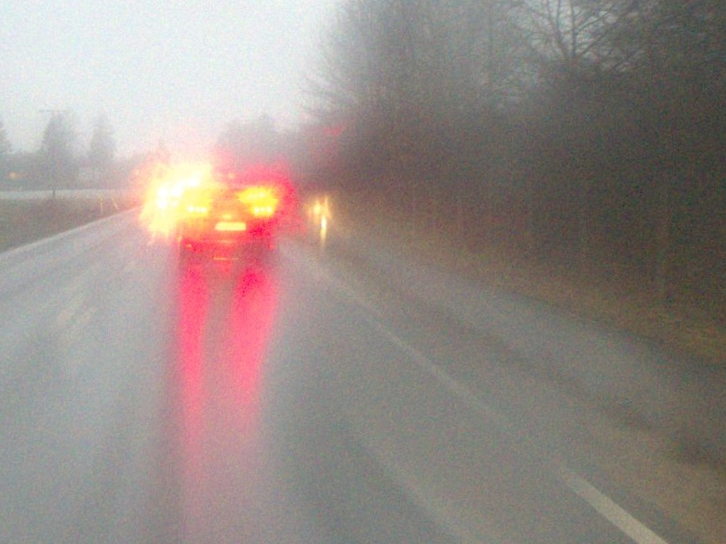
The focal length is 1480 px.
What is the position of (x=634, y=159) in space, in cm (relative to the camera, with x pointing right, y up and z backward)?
(482, 193, -2671)

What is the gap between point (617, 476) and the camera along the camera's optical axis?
8353 mm

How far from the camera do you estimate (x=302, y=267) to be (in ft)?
80.3

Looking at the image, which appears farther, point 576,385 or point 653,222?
point 653,222

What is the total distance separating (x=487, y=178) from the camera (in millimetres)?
41228

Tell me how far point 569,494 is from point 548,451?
3.54 ft

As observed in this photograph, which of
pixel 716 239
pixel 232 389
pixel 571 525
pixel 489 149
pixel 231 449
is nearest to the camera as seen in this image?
pixel 571 525

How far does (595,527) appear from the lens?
7028mm

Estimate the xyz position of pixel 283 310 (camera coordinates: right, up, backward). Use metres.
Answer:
(-1.32, -0.60, -24.47)

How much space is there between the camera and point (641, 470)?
29.7 ft

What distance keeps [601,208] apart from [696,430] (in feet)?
71.6

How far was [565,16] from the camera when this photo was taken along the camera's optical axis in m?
20.2

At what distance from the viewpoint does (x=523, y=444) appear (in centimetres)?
930

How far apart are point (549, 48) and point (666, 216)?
438 cm

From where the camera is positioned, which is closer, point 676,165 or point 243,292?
point 243,292

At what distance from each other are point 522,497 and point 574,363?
5.67 metres

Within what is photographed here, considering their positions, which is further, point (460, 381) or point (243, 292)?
point (243, 292)

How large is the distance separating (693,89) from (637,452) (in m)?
15.6

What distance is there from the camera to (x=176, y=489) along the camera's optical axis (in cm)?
743

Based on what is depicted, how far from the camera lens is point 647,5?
19354 mm

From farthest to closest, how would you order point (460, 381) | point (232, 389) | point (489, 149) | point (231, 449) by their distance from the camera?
point (489, 149), point (232, 389), point (460, 381), point (231, 449)

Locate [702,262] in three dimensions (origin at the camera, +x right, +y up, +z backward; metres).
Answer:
(5.53, 0.16, -24.78)

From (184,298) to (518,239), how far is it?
16052 mm
